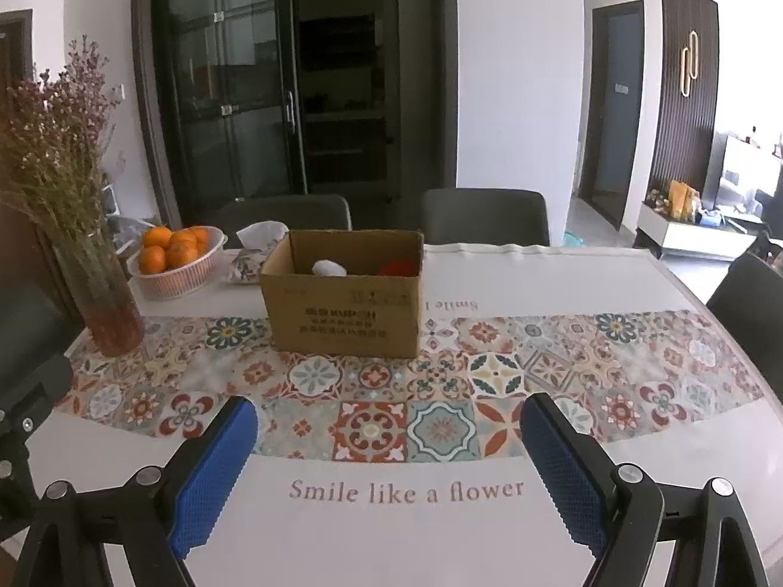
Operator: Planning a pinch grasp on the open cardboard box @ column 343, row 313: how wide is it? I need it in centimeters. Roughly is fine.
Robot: 23 centimeters
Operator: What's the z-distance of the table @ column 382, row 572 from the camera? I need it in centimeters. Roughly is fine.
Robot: 30 centimeters
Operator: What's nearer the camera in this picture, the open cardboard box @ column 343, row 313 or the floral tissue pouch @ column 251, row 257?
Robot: the open cardboard box
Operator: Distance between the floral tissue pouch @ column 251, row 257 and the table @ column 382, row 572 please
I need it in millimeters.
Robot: 653 millimeters
